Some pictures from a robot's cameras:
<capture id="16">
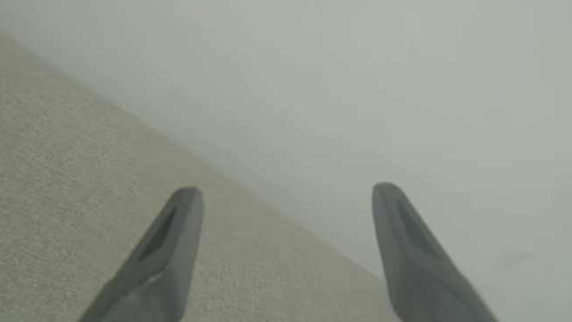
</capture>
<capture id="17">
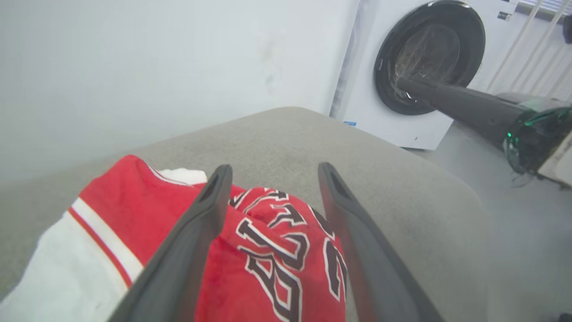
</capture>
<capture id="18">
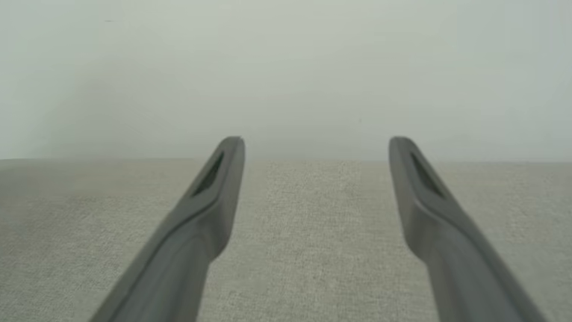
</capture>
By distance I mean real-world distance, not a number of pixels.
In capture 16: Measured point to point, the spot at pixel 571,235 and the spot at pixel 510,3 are 50.3 centimetres apart.
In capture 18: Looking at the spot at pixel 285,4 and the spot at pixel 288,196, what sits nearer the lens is the spot at pixel 288,196.
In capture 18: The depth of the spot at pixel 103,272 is 31.9 centimetres.
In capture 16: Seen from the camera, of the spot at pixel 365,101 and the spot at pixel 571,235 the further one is the spot at pixel 571,235.
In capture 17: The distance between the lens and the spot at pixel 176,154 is 30.3 centimetres.
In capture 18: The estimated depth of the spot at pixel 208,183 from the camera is 9.2 centimetres.
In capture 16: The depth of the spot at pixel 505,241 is 81.1 centimetres.
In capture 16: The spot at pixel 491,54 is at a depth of 62.4 centimetres.
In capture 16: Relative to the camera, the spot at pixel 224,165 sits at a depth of 68.2 centimetres.
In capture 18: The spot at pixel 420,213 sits 8.1 centimetres from the camera.
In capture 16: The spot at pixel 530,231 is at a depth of 80.3 centimetres.
